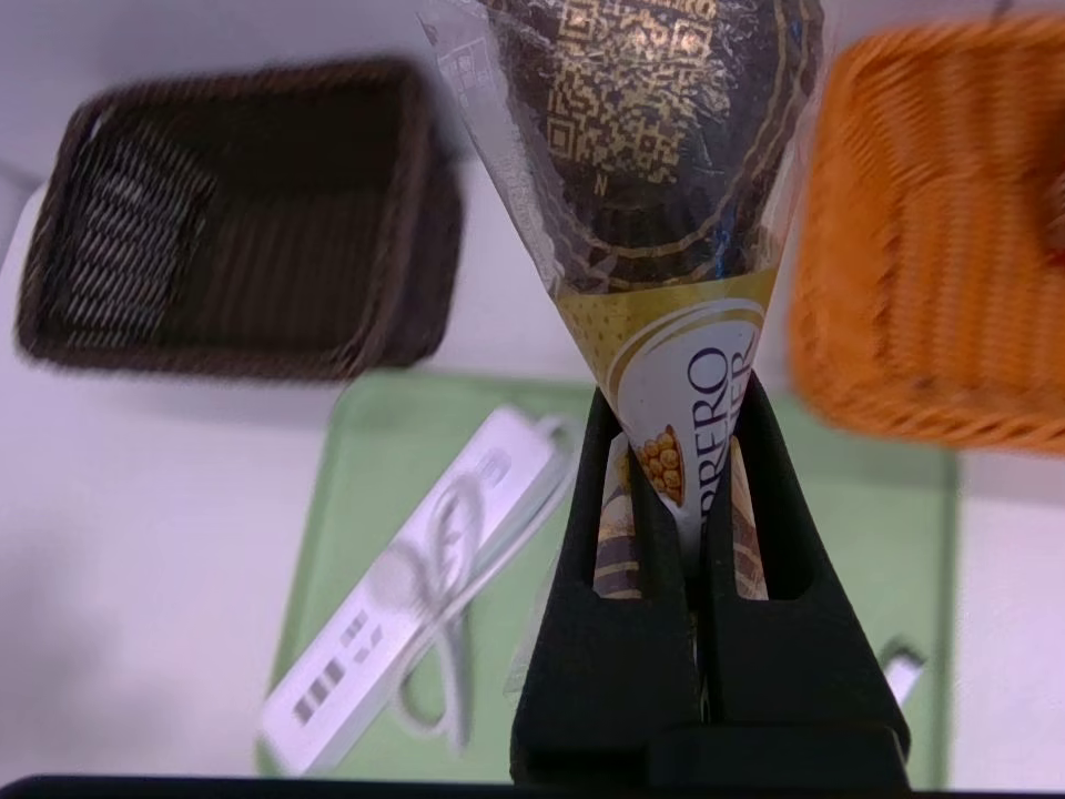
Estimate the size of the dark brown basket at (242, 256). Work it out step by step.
True size ≈ 29.1 cm
Opposite edges: (38, 219), (459, 219)
Apparent size = 459 - 38 = 421 px
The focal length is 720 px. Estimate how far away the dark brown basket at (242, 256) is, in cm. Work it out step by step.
Distance = focal length * true size / apparent size = 720 * 29.1 / 421 = 49.8 cm
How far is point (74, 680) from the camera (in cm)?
51.0
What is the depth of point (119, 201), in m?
0.521
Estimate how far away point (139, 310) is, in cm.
53.2
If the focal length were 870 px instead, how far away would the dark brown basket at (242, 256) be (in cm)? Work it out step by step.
Distance = focal length * true size / apparent size = 870 * 29.1 / 421 = 60.1 cm
